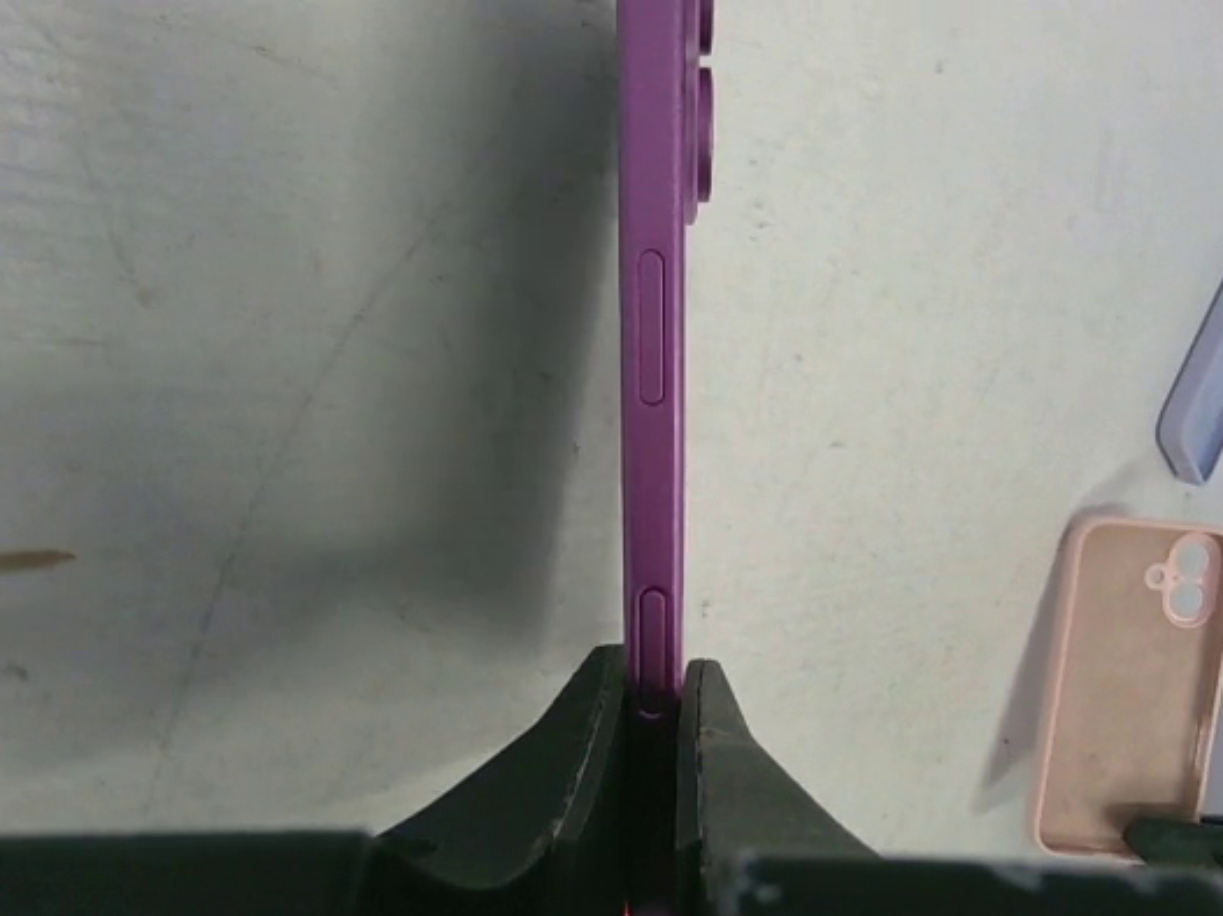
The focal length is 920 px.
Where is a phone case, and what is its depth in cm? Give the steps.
Location: (1145, 617)
Endpoints: (1047, 678), (1219, 701)
Apparent span = sqrt((1219 - 1047)^2 + (701 - 678)^2) = 174 px
Physical span: about 7.6 cm
Distance = focal length * physical span / apparent span = 920 * 7.6 / 174 = 40.2 cm
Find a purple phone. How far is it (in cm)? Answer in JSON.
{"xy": [649, 447], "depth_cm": 11.3}
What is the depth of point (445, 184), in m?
0.148
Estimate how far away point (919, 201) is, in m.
0.240
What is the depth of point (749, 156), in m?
0.192
